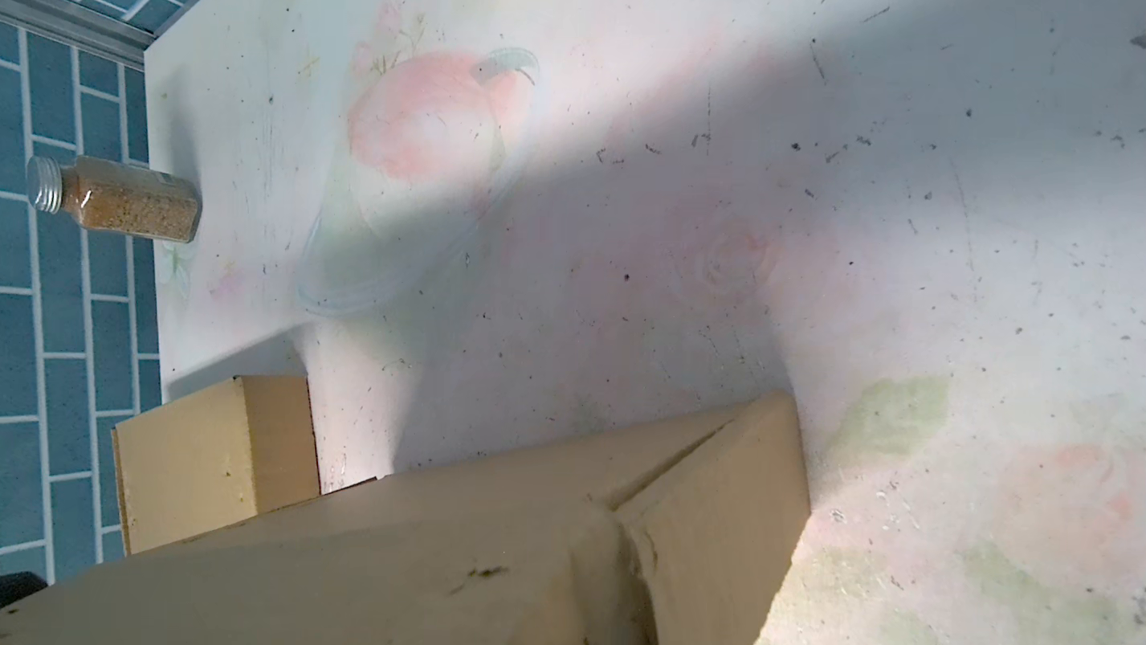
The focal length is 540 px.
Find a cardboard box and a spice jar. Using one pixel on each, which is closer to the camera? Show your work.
Cardboard box: at (597, 567), depth: about 9.5 cm
Spice jar: at (125, 198), depth: about 50.2 cm
Compare the depths: 9.5 < 50.2
Answer: cardboard box
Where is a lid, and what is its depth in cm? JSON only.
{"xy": [45, 181], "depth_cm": 46.2}
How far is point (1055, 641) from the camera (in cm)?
19.5
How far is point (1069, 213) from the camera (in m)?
0.189
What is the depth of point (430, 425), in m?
0.373
